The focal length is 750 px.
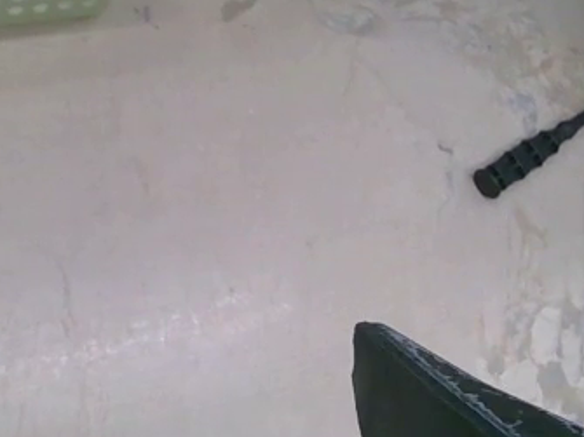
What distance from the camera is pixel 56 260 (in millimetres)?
405

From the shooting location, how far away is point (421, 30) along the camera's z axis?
1.892 ft

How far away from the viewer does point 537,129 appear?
0.600m

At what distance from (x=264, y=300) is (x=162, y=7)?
0.655 ft

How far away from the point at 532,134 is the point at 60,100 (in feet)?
1.161

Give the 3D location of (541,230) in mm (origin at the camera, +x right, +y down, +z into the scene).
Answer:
(174, 8, 573)

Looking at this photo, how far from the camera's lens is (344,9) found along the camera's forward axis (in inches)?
21.67

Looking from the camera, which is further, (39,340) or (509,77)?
(509,77)

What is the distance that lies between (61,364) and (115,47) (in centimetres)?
19.8

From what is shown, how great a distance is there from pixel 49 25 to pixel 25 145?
0.082m

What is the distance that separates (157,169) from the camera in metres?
0.449

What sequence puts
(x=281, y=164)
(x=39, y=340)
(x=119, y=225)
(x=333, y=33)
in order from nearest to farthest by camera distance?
(x=39, y=340) < (x=119, y=225) < (x=281, y=164) < (x=333, y=33)

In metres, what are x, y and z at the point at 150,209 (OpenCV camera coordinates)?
(-0.084, -0.005, 0.439)

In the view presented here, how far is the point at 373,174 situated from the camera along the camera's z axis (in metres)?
0.520

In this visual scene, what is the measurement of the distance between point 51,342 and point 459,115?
336 mm

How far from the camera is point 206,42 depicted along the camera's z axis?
490 millimetres

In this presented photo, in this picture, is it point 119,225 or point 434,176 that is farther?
point 434,176

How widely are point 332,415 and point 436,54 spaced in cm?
27.8

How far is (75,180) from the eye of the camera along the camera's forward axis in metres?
0.423

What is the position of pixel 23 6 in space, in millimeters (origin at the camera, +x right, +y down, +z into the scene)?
(-152, -121, 407)

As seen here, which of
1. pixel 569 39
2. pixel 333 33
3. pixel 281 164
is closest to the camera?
pixel 281 164

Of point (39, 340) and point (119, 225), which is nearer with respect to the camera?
point (39, 340)

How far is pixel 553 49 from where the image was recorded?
63.4 cm
